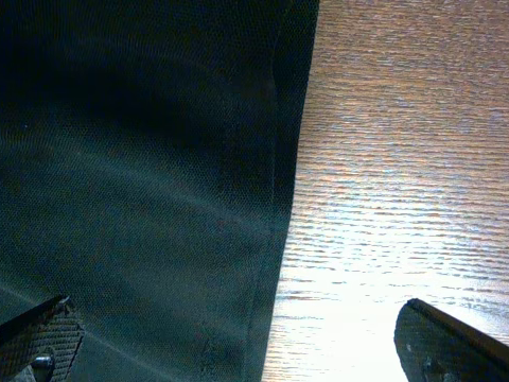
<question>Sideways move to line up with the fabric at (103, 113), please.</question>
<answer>2.0 inches to the left, more or less.</answer>
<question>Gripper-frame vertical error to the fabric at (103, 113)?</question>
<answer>It's 1.7 inches up.</answer>
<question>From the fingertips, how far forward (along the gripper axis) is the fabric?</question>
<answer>About 2.3 inches along the axis.</answer>
